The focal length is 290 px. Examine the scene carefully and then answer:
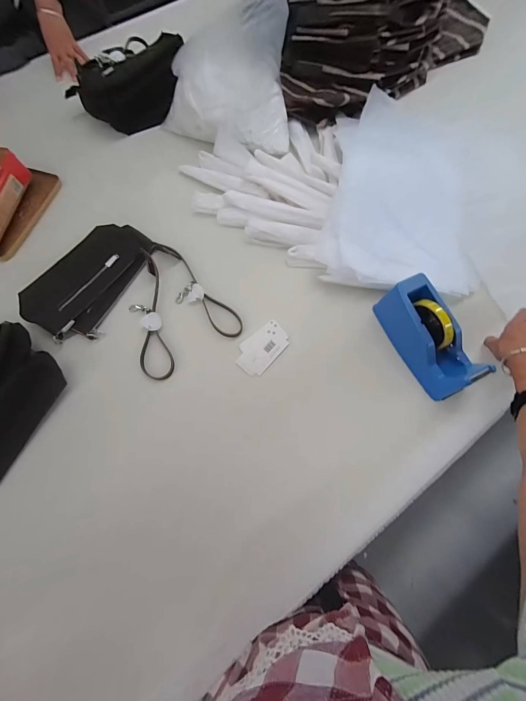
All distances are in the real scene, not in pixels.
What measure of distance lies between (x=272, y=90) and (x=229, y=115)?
110 millimetres

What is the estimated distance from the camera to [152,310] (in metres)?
0.555

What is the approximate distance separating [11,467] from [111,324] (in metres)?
0.283

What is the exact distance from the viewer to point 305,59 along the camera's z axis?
29.28 inches

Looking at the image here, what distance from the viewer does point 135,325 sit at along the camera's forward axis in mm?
554

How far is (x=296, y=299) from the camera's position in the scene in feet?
1.971

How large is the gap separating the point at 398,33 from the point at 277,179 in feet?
1.466

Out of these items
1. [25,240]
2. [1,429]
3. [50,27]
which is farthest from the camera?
[50,27]

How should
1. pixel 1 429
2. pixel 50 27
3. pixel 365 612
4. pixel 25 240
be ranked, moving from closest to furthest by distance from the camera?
pixel 365 612 < pixel 1 429 < pixel 25 240 < pixel 50 27

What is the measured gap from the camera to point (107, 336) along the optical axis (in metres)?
0.551

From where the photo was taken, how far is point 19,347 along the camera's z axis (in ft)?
1.599

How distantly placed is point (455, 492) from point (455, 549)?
0.191 m

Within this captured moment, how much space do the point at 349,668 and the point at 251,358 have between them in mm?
396

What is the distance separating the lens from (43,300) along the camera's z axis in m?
0.538

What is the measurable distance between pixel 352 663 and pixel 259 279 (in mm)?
554

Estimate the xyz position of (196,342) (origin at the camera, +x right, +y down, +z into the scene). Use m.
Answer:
(-0.125, -0.015, 0.541)

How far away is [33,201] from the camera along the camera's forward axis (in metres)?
0.643

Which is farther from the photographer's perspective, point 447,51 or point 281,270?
point 447,51

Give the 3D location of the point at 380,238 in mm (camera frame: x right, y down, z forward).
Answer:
(221, -212, 547)

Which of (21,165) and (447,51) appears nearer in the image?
(21,165)

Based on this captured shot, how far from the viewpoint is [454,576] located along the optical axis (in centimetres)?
101.0

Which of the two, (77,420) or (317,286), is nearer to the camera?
(77,420)

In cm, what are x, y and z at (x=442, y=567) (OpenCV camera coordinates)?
(64.9, 78.3, 104.4)
